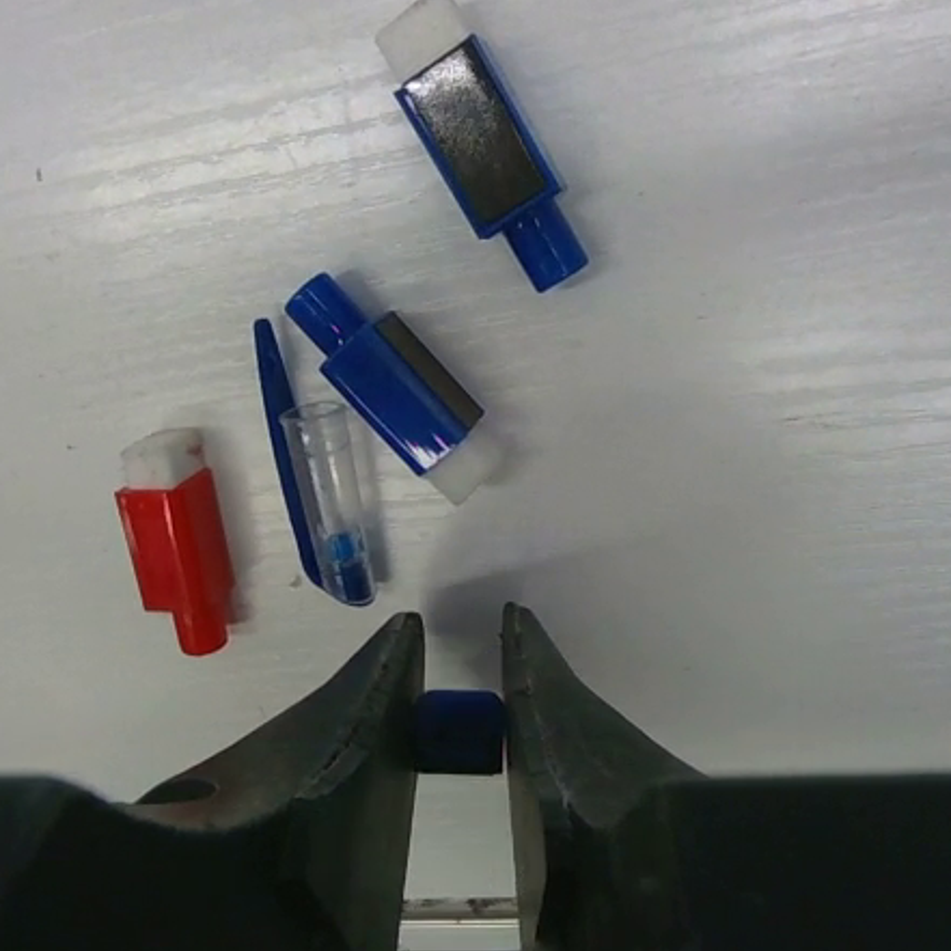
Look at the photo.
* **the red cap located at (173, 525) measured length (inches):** 1.6
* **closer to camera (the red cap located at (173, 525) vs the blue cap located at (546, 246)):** blue cap
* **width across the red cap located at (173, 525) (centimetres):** 1.5
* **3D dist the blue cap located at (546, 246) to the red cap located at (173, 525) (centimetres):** 7.7
